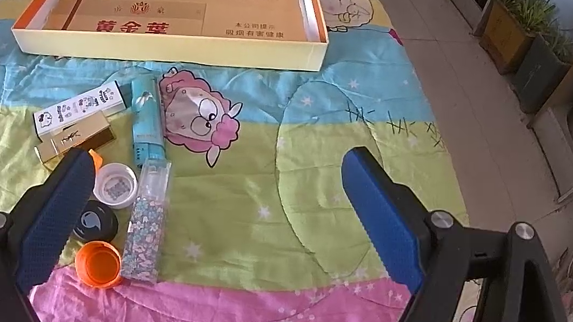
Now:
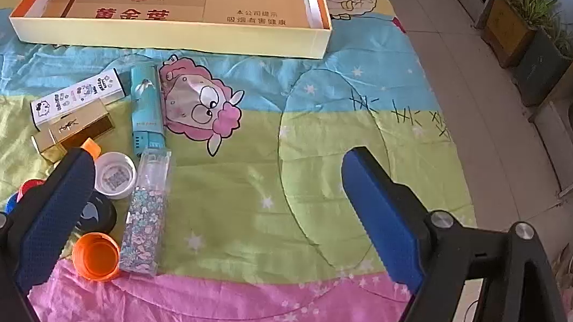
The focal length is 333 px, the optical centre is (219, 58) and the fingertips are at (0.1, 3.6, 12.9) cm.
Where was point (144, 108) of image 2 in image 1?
[144, 120]
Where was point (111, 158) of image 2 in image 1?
[112, 168]
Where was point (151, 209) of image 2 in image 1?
[152, 219]
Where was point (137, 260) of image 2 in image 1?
[138, 268]
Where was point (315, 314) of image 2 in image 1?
[310, 320]
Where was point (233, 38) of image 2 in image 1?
[232, 51]
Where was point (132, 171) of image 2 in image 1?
[133, 182]
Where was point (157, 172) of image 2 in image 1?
[157, 183]
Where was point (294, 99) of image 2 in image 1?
[291, 111]
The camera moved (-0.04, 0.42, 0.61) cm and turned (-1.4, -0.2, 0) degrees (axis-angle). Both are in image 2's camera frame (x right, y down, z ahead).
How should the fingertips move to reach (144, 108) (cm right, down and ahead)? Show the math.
Match in image 1: (144, 120)
Lens distortion: small
Corrected for the turn = (144, 120) rotated by (1.4, 0.2, 0) degrees = (146, 112)
Parallax in y = 112 - 108 = 4 px, too small to triangulate
Estimated depth ≈ 23.5 cm
Right of the camera ≈ -5.4 cm
Down from the camera ≈ 3.7 cm
From the fingertips = (right, down, depth) - fingertips = (-5.4, 3.7, 23.5) - (0.1, 3.6, 12.9) = (-5.5, 0.1, 10.6) cm
Would the fingertips close on that exact spot? no
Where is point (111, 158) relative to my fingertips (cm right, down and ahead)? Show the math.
Match in image 1: (112, 168)
Lens distortion: too large to triangulate
Estimated depth ≈ 20.4 cm
Right of the camera ≈ -7.1 cm
Down from the camera ≈ 6.6 cm
From the fingertips = (right, down, depth) - fingertips = (-7.1, 6.6, 20.4) - (0.1, 3.6, 12.9) = (-7.2, 3.0, 7.5) cm
Would the fingertips close on that exact spot? no
